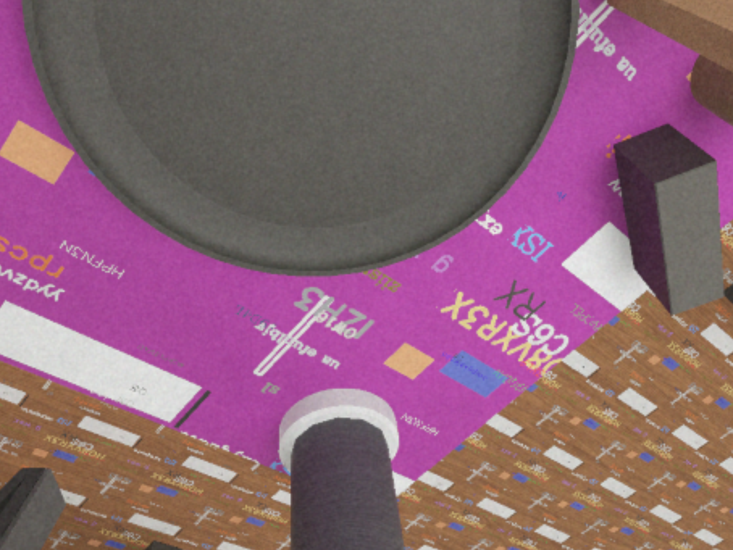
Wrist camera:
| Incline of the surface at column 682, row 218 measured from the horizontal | 0° |
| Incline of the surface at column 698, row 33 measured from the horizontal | 90° |
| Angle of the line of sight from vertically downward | 36° |
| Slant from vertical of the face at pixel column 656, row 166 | 0° |
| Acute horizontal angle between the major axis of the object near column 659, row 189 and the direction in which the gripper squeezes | 71° |
